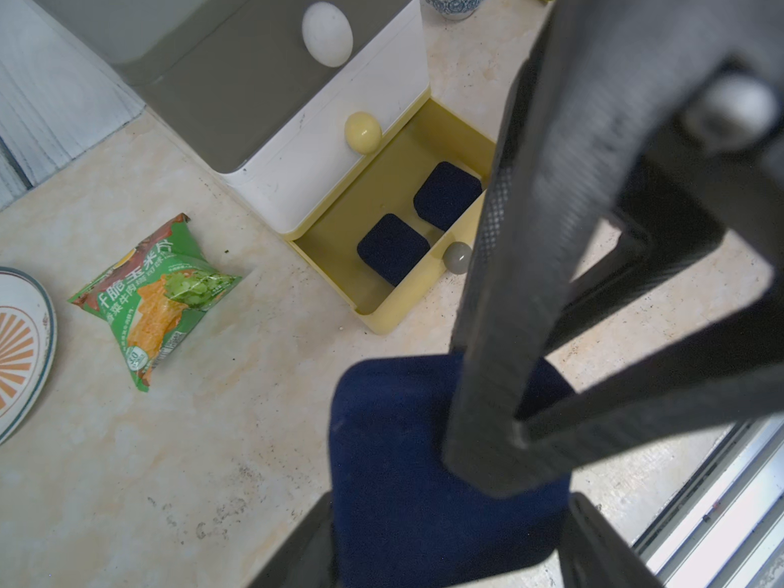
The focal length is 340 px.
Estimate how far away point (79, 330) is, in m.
0.353
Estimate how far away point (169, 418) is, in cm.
32.3
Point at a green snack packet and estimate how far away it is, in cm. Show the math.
Position in the image: (154, 294)
Edge pixels: (126, 255), (188, 332)
Apparent size = sqrt((188 - 126)^2 + (332 - 255)^2) = 99 px
Physical size ≈ 9.0 cm
Depth = focal length * physical size / apparent size = 340 * 9.0 / 99 = 30.9 cm
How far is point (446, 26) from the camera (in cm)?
43.6
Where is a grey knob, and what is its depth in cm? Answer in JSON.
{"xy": [459, 252], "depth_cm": 30.4}
